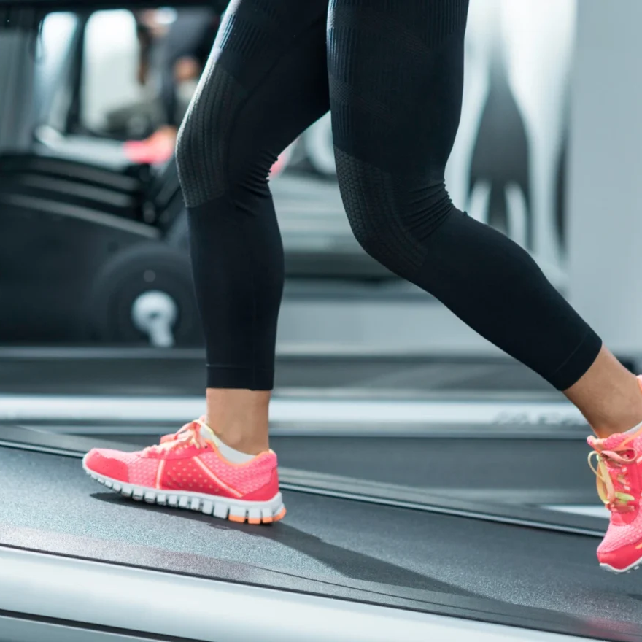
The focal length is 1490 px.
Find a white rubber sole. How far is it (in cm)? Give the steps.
Pixel: (202, 502)
Opposite edges: (90, 476), (286, 513)
Apparent span = sqrt((286 - 90)^2 + (513 - 476)^2) = 199 px
Physical span ≈ 25.0 cm
Distance from the camera = focal length * physical span / apparent span = 1490 * 25.0 / 199 = 187.2 cm
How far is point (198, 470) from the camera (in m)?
1.851
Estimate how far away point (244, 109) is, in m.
1.748
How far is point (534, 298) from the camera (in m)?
1.622
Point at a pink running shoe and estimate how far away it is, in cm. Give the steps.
Pixel: (193, 476)
Opposite edges: (86, 458), (282, 495)
Apparent span = sqrt((282 - 86)^2 + (495 - 458)^2) = 199 px
Physical span ≈ 24.9 cm
Distance from the camera = focal length * physical span / apparent span = 1490 * 24.9 / 199 = 186.4 cm
